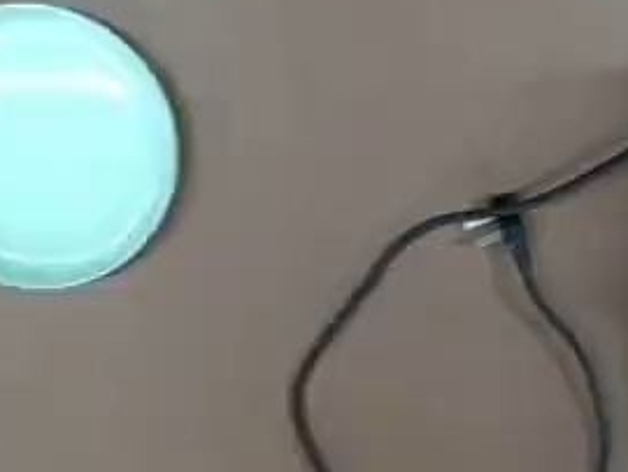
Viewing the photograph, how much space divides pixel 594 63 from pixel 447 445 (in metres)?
0.29

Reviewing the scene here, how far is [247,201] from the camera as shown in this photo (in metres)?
0.63

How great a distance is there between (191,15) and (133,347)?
0.762 feet

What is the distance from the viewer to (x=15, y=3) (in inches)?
24.12

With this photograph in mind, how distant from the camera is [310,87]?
615 mm

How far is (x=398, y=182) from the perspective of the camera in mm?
622

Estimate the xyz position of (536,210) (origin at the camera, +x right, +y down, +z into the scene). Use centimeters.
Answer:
(15.6, -1.8, 62.2)

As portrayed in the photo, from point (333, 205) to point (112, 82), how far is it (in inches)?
6.54

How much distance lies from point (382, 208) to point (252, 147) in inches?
3.85

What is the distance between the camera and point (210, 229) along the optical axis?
0.63m

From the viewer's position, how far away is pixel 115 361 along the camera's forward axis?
0.65 meters

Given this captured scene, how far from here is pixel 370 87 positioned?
0.61m

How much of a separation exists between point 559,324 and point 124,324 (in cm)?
30.8

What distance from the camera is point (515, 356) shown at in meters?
0.64

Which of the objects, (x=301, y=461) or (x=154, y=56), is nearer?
(x=154, y=56)

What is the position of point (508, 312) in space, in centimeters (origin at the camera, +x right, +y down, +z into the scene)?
(13.9, 5.5, 63.4)

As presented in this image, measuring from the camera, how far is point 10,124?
24.32 inches

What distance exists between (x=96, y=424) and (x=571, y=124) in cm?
39.7

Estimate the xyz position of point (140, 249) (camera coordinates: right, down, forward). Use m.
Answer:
(-0.118, 0.010, 0.634)
